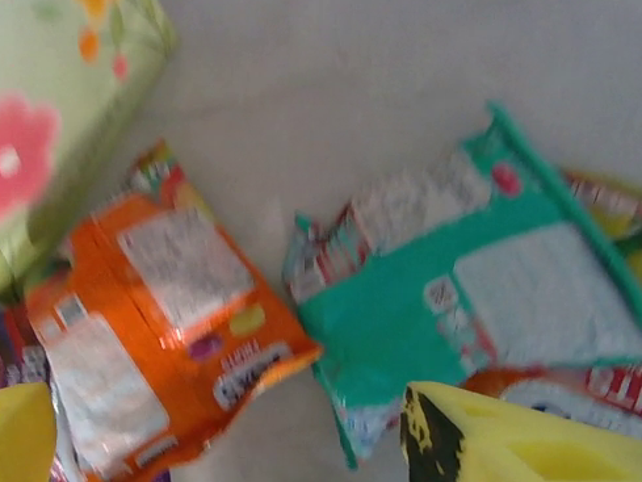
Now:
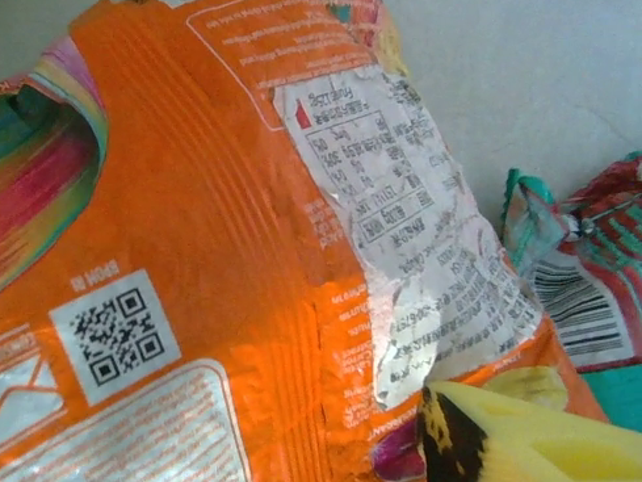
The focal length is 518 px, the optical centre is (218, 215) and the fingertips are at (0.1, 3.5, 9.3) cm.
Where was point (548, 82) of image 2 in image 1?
[319, 165]
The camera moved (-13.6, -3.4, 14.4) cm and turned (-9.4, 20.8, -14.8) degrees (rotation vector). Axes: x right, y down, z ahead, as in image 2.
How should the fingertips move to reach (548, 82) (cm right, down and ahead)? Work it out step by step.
In image 1: (319, 165)
Lens distortion: small
Without the rotation = (319, 165) rotated by (9.4, -20.8, 14.8) degrees = (152, 82)
Disparity in x = 152 - 548 = -396 px
Pixels from centre = 152 - 218 = -66 px
Depth = (focal length * move right - pixels from centre * move ahead) / disparity = (518 * (-13.6) - (-66) * 14.4) / (-396) = (-7044.8 - (-950.4)) / (-396) = -6094.4 / (-396) = 15.4 cm
Right of the camera = (x - centre x) * depth / focal length = (548 - 218) * 15.4 / 518 = 9.8 cm
Down from the camera = (y - centre y) * depth / focal length = (82 - 215) * 15.4 / 518 = -4.0 cm
From the fingertips = (right, down, depth) - fingertips = (9.8, -4.0, 15.4) - (0.1, 3.5, 9.3) = (9.7, -7.5, 6.1) cm
Would the fingertips close on that exact spot? no
